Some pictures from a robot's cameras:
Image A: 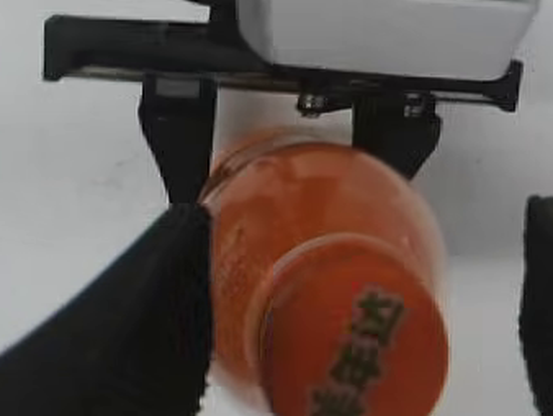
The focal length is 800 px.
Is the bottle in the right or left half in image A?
Right
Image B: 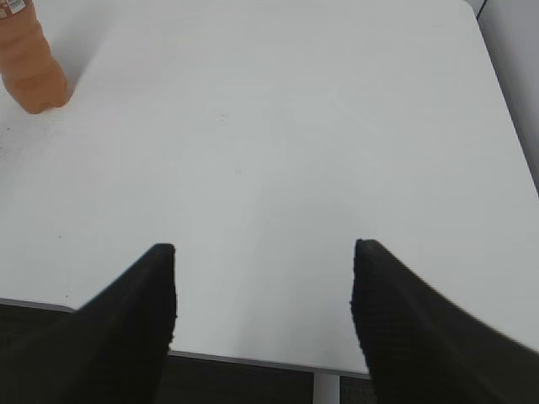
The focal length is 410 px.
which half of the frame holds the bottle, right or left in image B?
Left
